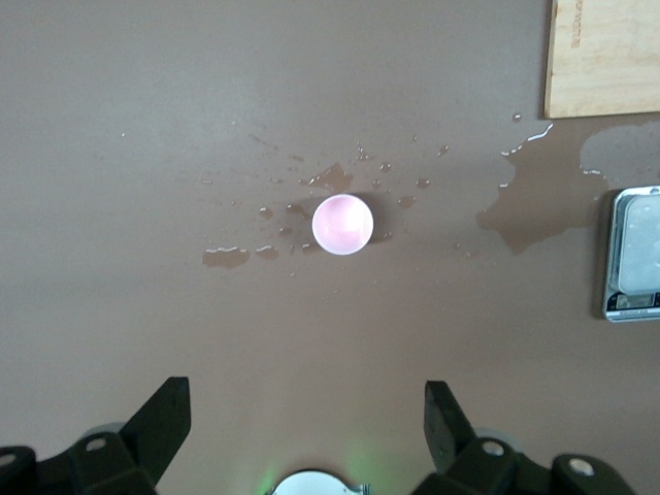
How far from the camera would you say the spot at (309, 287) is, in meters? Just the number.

0.620

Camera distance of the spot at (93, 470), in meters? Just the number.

0.093

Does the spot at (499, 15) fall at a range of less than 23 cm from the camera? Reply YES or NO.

NO

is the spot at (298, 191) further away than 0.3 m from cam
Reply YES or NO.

YES

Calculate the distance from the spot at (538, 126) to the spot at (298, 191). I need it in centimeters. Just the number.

34.6

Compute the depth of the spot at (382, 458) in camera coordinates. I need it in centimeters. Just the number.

70.7

